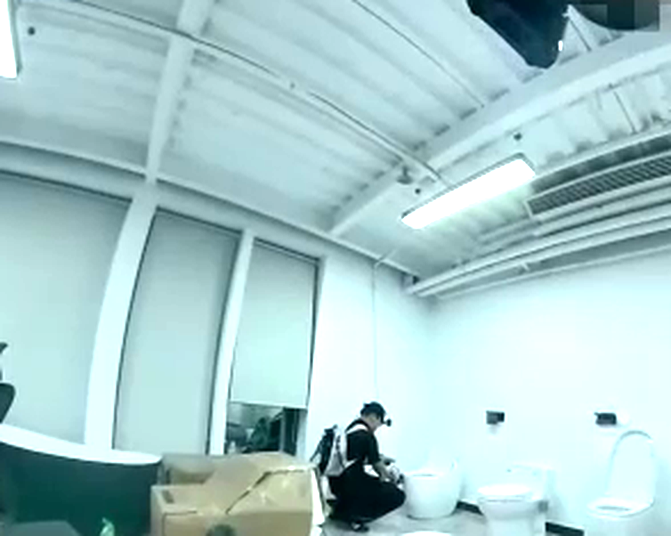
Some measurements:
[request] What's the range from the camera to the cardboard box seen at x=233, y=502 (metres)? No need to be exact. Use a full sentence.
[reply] The cardboard box seen at x=233, y=502 lies at roughly 1.4 metres from the camera.
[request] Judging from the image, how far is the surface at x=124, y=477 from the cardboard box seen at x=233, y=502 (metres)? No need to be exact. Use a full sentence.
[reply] As the crow flies, the surface at x=124, y=477 to the cardboard box seen at x=233, y=502 is 1.0 metres.
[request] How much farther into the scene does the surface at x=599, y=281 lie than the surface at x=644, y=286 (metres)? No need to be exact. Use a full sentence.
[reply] The depth offset of the surface at x=599, y=281 relative to the surface at x=644, y=286 is 0.4 metres.
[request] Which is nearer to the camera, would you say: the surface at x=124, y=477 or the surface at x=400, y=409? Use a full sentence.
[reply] Of the surface at x=124, y=477 and the surface at x=400, y=409, the shallower in depth is the surface at x=124, y=477.
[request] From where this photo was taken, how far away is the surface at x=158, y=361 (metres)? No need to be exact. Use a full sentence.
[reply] In this image, the depth of the surface at x=158, y=361 is roughly 2.9 metres.
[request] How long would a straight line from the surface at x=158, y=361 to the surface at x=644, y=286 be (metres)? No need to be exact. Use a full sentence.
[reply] The real-world distance between the surface at x=158, y=361 and the surface at x=644, y=286 is approximately 4.1 metres.
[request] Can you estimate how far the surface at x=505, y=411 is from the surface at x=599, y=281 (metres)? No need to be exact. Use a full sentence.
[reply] The straight-line distance between the surface at x=599, y=281 and the surface at x=505, y=411 is 1.5 metres.
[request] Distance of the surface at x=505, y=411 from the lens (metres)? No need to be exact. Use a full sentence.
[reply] Along the camera's viewing axis, the surface at x=505, y=411 is 2.8 metres out.
